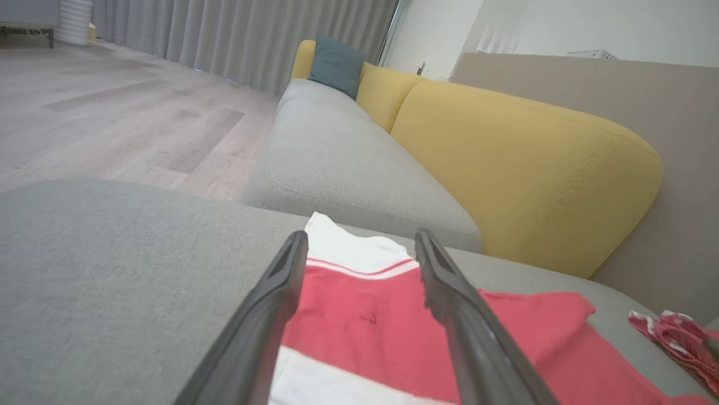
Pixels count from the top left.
Between the spot at pixel (538,68) and the spot at pixel (338,216), the greater distance from the camera belongs to the spot at pixel (538,68).
The scene depth at the spot at pixel (299,17) is 2.98 m.
From the viewpoint of this photo, the spot at pixel (201,47) is 2.94 m away.
The segment joining the spot at pixel (538,68) and the spot at pixel (240,338) has a length of 1.42 m.
The vector from the spot at pixel (299,17) to the spot at pixel (128,45) has a length of 1.87 m.
